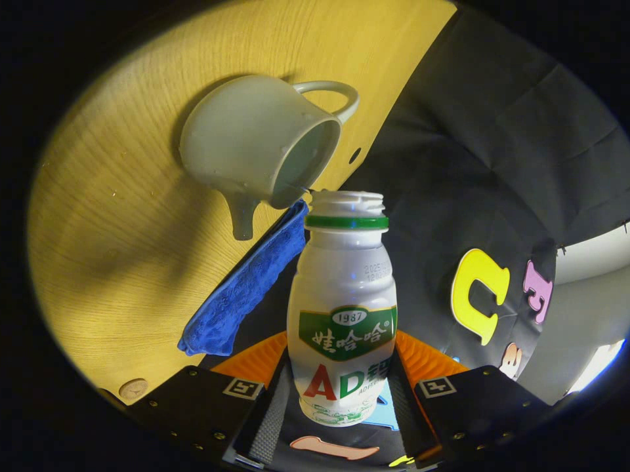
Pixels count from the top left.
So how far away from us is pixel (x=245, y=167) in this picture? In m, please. 0.079
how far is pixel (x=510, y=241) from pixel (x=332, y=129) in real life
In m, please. 0.823
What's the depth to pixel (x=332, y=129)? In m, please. 0.099
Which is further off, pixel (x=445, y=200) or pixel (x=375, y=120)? pixel (x=445, y=200)
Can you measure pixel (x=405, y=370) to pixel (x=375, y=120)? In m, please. 0.568
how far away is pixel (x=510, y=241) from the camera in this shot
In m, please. 0.523
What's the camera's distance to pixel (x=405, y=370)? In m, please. 0.071
